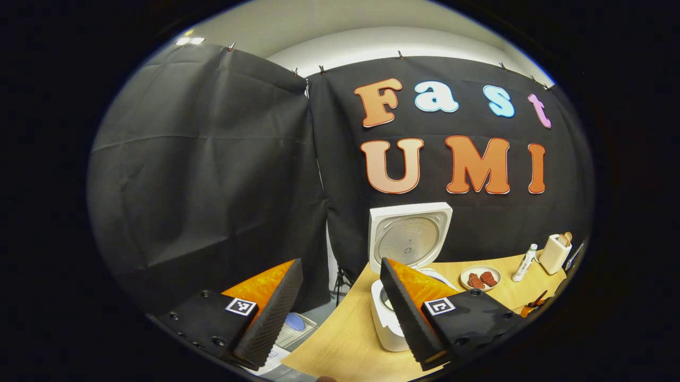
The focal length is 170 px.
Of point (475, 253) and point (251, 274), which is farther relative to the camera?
point (475, 253)

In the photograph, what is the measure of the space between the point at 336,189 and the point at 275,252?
1.771 ft

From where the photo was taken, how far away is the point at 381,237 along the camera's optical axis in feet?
1.325

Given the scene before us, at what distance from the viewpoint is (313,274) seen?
935mm

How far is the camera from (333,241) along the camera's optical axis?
1.063 m

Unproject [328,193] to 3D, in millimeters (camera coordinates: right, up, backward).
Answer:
(-77, -14, -1029)

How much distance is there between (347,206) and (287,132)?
58.9 cm

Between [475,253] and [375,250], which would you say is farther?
[475,253]

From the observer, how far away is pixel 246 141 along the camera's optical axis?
0.588m

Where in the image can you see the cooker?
(387, 331)

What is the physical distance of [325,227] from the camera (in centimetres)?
105.7

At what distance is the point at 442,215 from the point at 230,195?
686 mm

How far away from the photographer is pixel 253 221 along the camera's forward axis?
59.8 centimetres

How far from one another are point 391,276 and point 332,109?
3.514 feet

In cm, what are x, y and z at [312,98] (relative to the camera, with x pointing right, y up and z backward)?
(-18.8, 70.9, -96.5)

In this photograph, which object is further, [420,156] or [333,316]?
[420,156]

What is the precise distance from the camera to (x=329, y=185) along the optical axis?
102.0cm

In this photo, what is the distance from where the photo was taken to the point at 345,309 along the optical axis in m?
0.467
